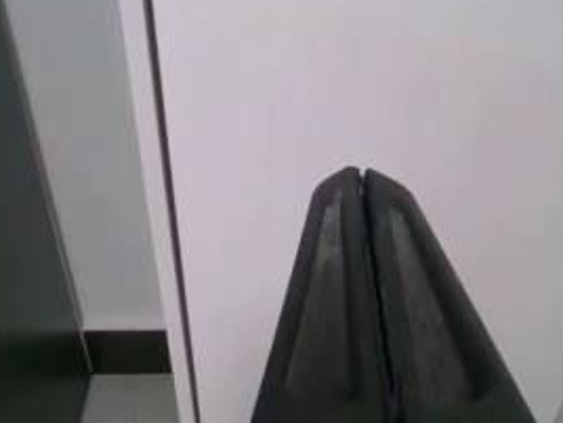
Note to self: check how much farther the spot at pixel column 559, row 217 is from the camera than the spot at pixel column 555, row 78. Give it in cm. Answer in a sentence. The spot at pixel column 559, row 217 sits deeper in the scene than the spot at pixel column 555, row 78, by 5.0 cm.
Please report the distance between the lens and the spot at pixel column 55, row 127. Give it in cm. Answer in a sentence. From where the picture was taken, the spot at pixel column 55, row 127 is about 63.0 cm away.
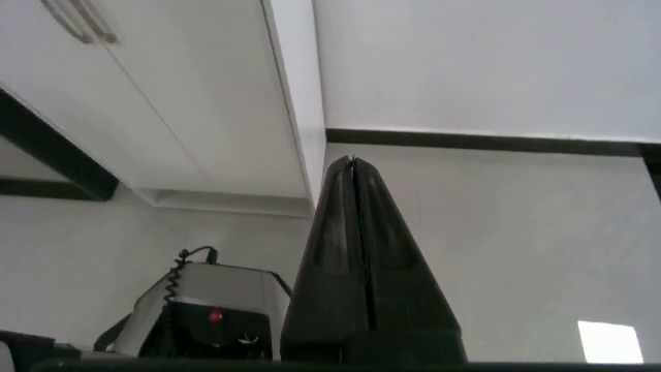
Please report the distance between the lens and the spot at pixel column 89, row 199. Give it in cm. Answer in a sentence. From where the picture was taken, the spot at pixel column 89, row 199 is about 103.9 cm away.
